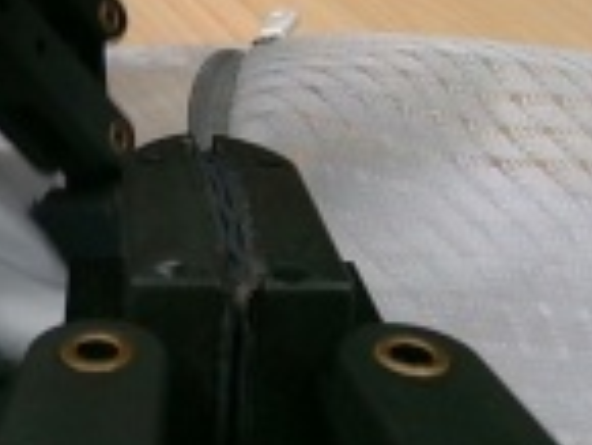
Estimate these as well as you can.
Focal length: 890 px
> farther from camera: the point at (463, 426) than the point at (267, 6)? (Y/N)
N.
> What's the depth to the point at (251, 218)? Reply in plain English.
0.109 meters or so.
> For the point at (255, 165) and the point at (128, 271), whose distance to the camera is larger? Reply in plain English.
Farther: the point at (255, 165)
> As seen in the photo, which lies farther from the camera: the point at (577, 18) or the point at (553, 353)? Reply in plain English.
I'd go with the point at (577, 18).
